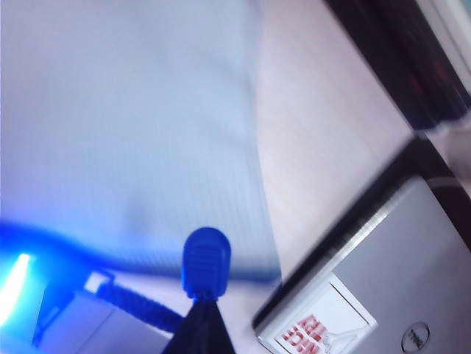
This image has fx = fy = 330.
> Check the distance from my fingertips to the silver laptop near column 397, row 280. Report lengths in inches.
My estimate: 12.4 inches.
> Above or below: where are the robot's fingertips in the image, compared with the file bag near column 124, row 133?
The robot's fingertips appear below the file bag near column 124, row 133 in the image.
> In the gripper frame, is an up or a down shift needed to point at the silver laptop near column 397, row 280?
Move down.
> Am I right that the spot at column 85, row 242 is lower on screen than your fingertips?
No.
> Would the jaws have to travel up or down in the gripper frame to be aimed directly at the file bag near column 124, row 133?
Shift down.
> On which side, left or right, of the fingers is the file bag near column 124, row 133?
Left.
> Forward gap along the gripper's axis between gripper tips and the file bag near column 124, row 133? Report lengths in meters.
0.176 meters or so.
